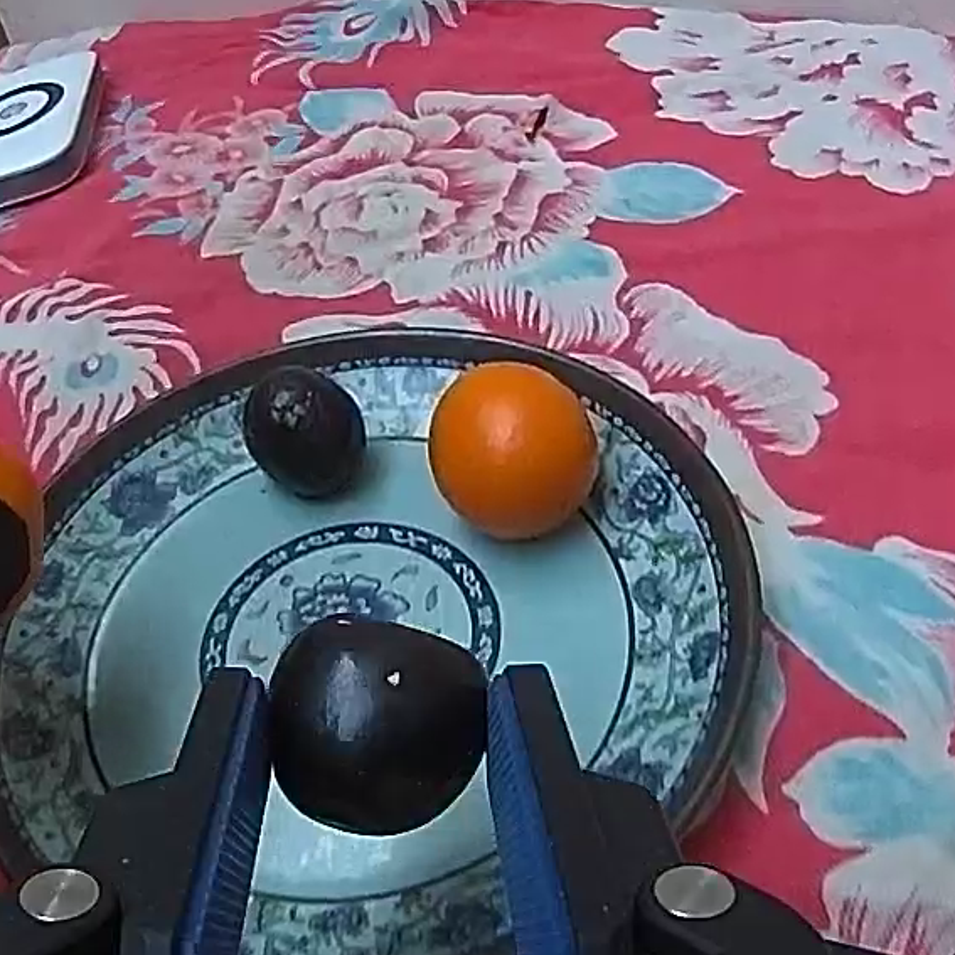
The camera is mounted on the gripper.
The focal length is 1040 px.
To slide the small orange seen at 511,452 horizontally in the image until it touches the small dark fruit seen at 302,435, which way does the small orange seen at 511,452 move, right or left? Left
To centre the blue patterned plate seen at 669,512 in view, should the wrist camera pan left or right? Right
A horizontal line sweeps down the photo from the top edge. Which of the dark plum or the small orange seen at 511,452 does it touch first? The small orange
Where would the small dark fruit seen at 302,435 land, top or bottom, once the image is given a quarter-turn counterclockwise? Bottom
